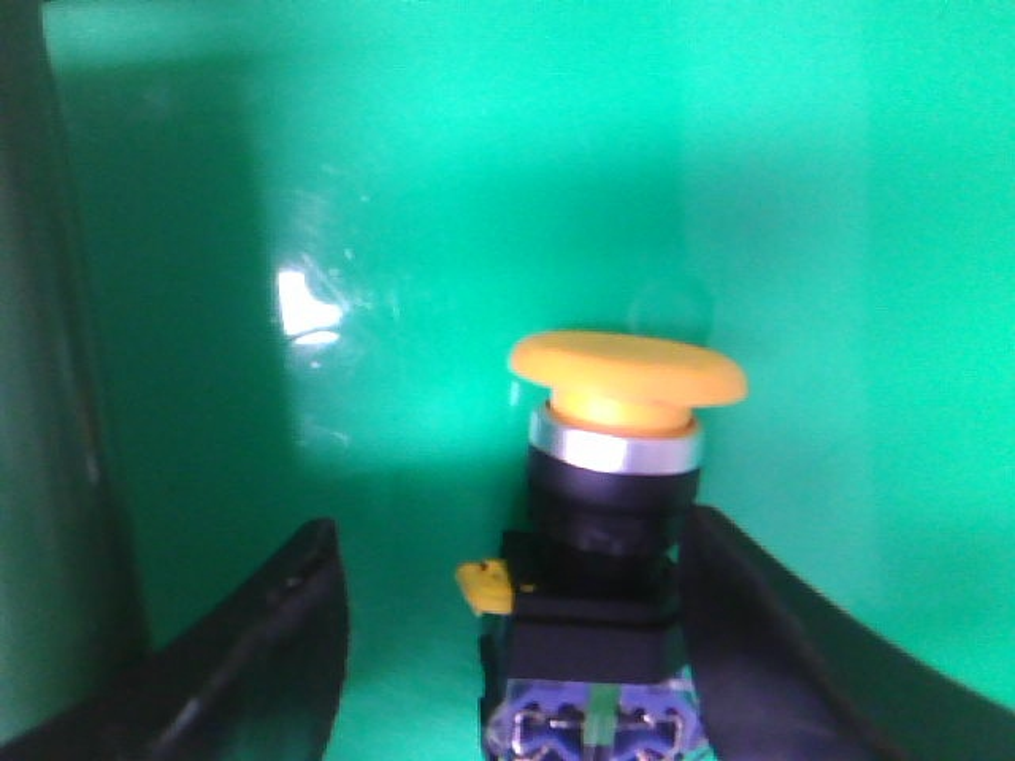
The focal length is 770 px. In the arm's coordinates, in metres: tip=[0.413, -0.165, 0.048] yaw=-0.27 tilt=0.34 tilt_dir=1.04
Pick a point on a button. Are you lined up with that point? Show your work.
Button: at (620, 474)
Going straight down, the gripper lands at: (518, 574)
Error right in the image ~ 0.016 m
Error up in the image ~ 0.015 m
Image right, in the arm's axes = (cos(yaw), sin(yaw)) = (cos(-0.27), sin(-0.27)) = (0.964, -0.267)
Image up, in the arm's axes = (-sin(yaw), cos(yaw)) = (0.267, 0.964)
Move = error right * image right + error up * image up = 0.016 * (0.964, -0.267) + 0.015 * (0.267, 0.964) = (0.019, 0.010) m
Target = tip + move = (0.413, -0.165) + (0.019, 0.010) = (0.432, -0.155) m
Length of the move = sqrt(0.019**2 + 0.010**2) = 0.021 m
Lined up (within 0.02 m)? 0.021 >= 0.02, so no
